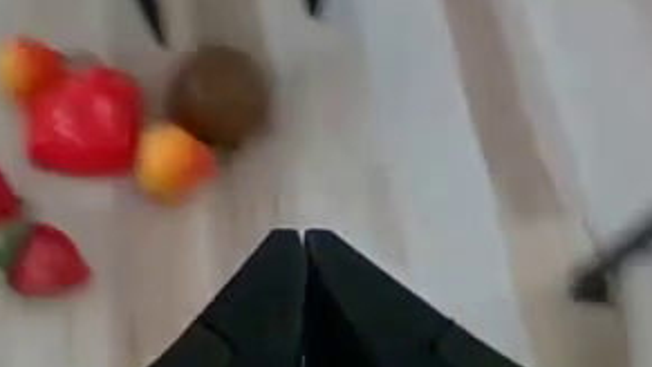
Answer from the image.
**What width must the gripper clear to close on the large red fruit at (86,113), in meters? Format: JSON**
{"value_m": 0.052}

**Would the small peach-coloured fruit at (175,166) make it through a 0.06 m-wide passage? Format: JSON**
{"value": true}

**Guess how far the small peach-coloured fruit at (175,166) is from the lens. In meters, please. Format: JSON**
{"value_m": 0.319}

